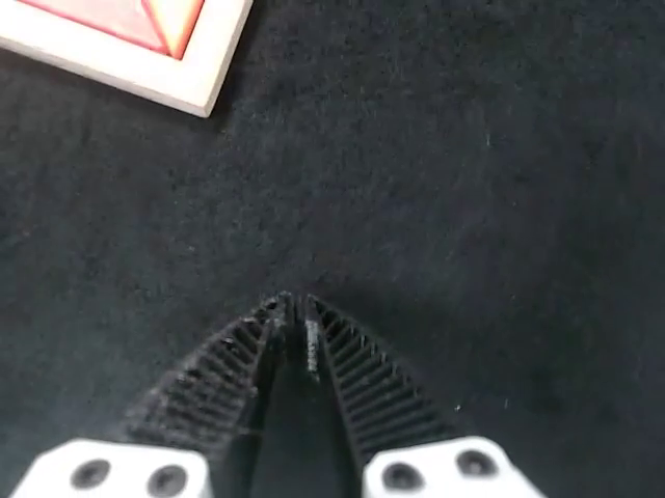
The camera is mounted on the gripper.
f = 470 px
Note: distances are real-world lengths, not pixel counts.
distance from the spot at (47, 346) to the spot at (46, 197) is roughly 4.1 cm
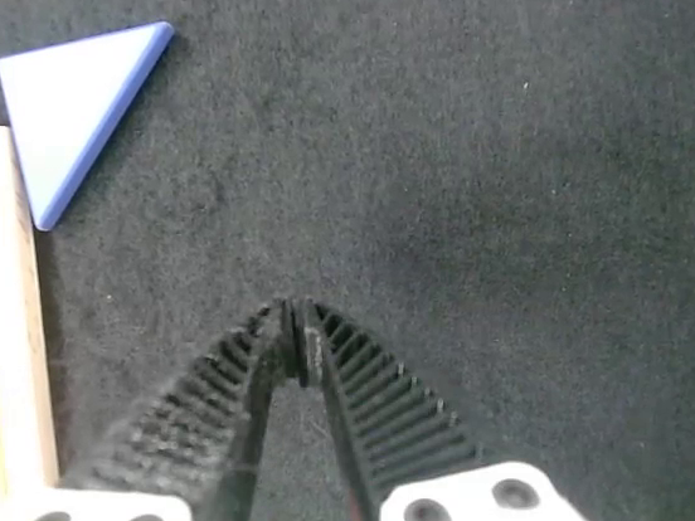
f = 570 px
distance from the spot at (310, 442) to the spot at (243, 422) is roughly 7.7 cm
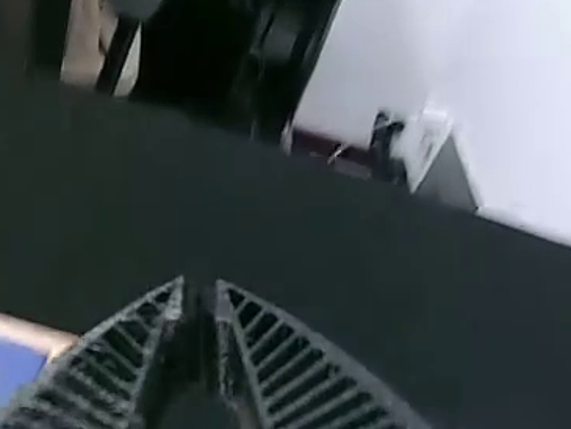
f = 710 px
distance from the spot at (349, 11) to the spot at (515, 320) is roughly 127.5 cm
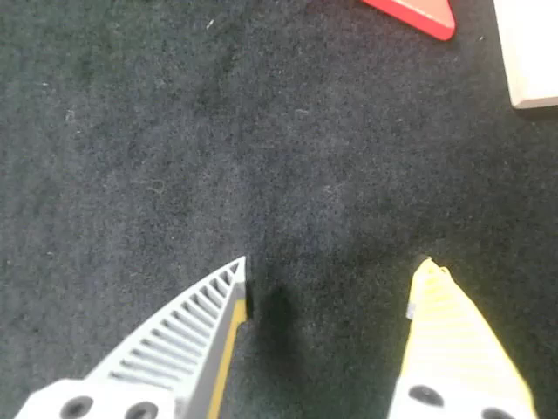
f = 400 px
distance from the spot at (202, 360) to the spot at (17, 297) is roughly 10.2 cm
